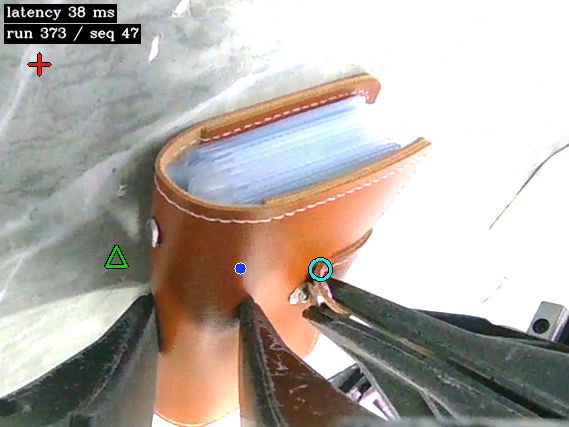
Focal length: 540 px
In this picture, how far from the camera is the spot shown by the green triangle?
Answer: 13.5 centimeters.
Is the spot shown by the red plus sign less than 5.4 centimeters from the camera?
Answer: No.
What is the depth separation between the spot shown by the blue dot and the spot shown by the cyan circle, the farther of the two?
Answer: 2.6 centimeters.
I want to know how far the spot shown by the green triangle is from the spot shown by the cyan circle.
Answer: 5.5 centimeters.
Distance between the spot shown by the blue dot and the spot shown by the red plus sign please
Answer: 6.1 centimeters.
